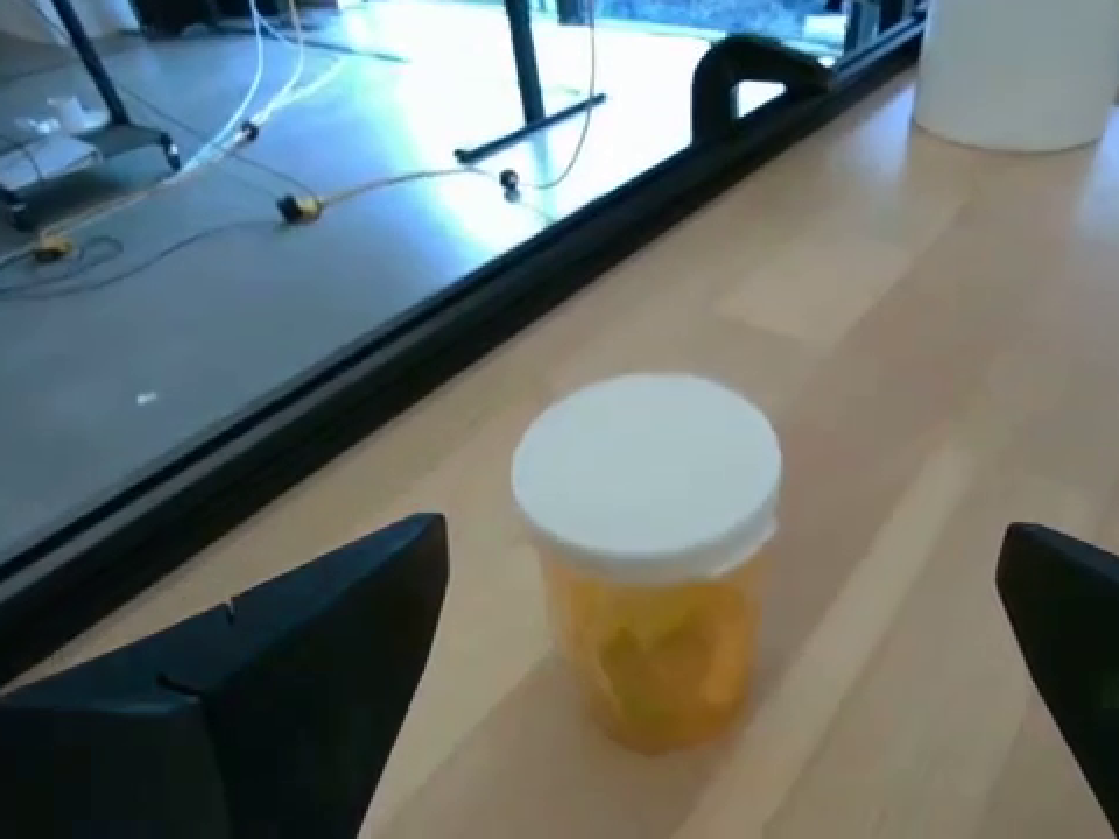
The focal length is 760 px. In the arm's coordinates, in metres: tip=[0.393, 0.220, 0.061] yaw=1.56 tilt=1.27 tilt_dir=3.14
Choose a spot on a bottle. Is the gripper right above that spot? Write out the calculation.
Bottle: at (646, 572)
Spot straight below the gripper: (719, 788)
Gap right in the picture ≈ -0.012 m
Gap up in the picture ≈ 0.003 m
Picture right, in the arm's axes = (cos(yaw), sin(yaw)) = (cos(1.56), sin(1.56)) = (0.011, 1.000)
Picture up, in the arm's axes = (-sin(yaw), cos(yaw)) = (-1.000, 0.011)
Move = gap right * picture right + gap up * picture up = -0.012 * (0.011, 1.000) + 0.003 * (-1.000, 0.011) = (-0.003, -0.012) m
New position = tip + move = (0.393, 0.220) + (-0.003, -0.012) = (0.390, 0.208) m
Distance to move = sqrt((-0.003)^2 + (-0.012)^2) = 0.012 m
Lined up (within 0.02 m)? 0.012 < 0.02, so yes
